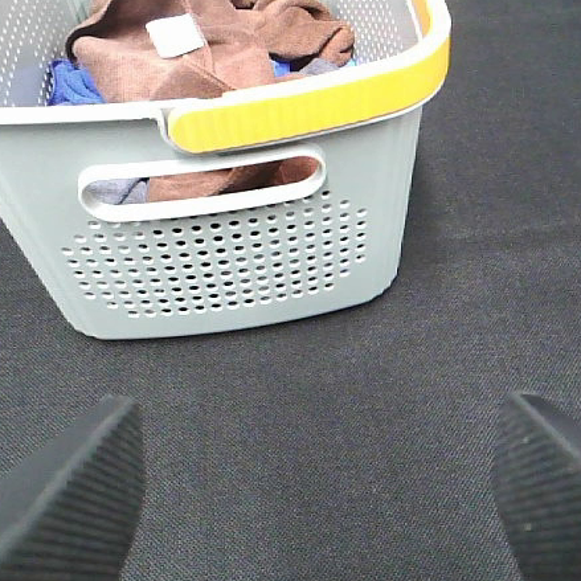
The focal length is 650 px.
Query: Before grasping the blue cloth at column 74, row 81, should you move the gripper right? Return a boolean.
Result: False
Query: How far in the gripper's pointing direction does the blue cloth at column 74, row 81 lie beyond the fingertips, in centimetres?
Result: 40.7
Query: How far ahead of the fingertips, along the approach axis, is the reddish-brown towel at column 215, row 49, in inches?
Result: 16.7
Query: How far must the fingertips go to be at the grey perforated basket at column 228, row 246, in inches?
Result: 9.9
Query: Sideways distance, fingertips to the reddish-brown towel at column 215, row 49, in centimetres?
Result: 7.1 left
